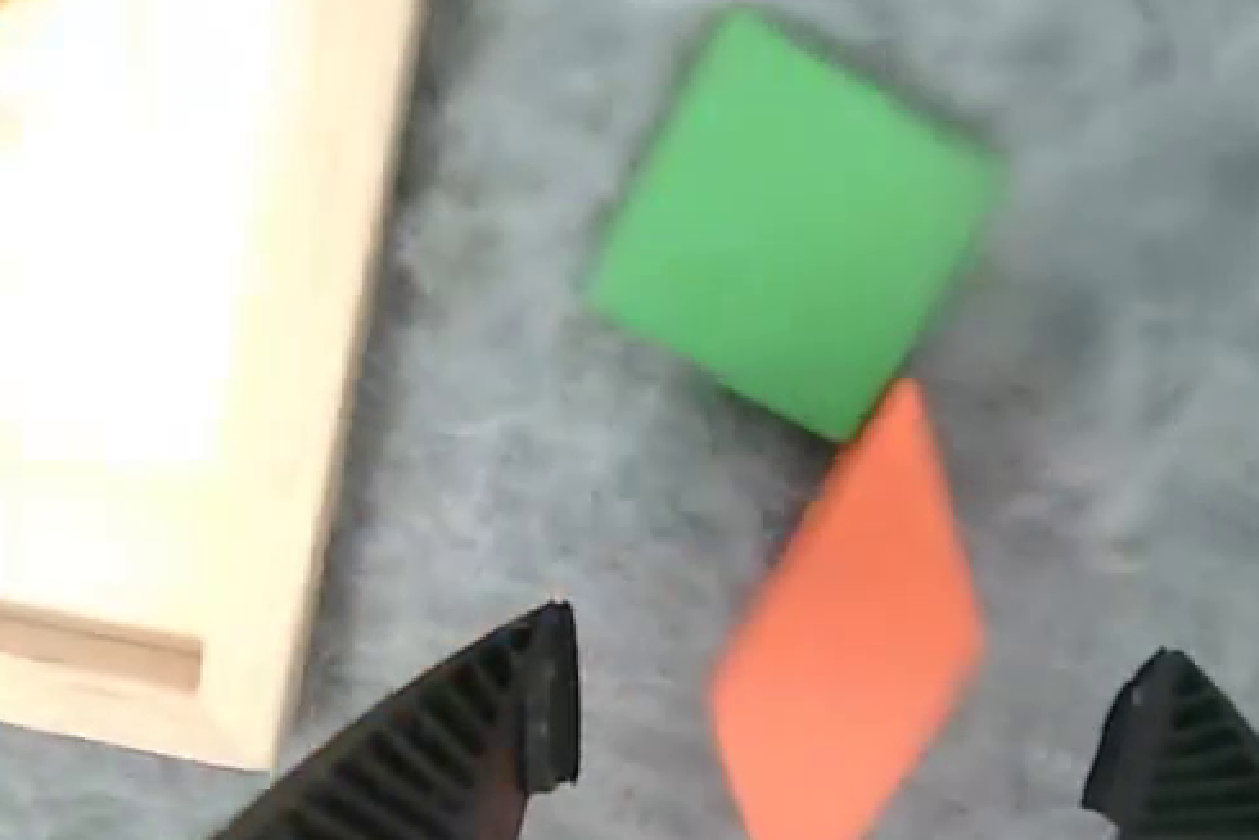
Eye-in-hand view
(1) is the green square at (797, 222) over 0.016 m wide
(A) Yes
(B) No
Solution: (A) Yes
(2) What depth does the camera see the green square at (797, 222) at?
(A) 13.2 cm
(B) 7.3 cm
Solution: (A) 13.2 cm
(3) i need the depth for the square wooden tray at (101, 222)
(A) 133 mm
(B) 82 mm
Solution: (A) 133 mm
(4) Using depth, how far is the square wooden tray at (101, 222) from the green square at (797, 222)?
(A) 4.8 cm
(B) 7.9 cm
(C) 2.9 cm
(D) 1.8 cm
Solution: (B) 7.9 cm
